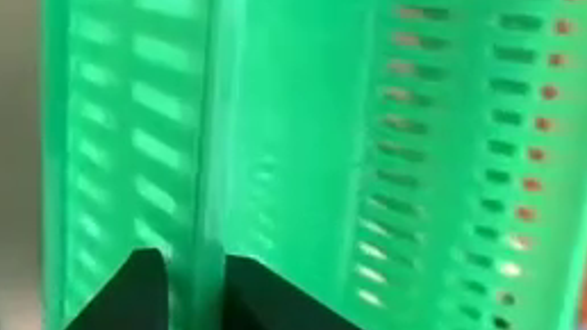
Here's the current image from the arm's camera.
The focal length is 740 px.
From the camera, how far is pixel (333, 294) in centimetres? Digits only.
Answer:
23.3
Give me the range from the camera to the green basket @ (431, 33). Answer in centimetres. Digits only.
Answer:
20.3
If I'm looking through this camera, how far away is pixel (424, 256) in centimetres? Digits only.
Answer:
21.3
How far is pixel (528, 76) from where the picture was taken in centimetres? Digits only.
Answer:
18.4
What depth does the camera see pixel (465, 76) at in centimetres? Digits only.
Answer:
19.7
Looking at this photo, is pixel (497, 133) or pixel (21, 42) farther from where the picture was taken?
Answer:
pixel (21, 42)
How far is pixel (306, 10) from me, looking through this camera in centimetres? Digits only.
Answer:
20.5
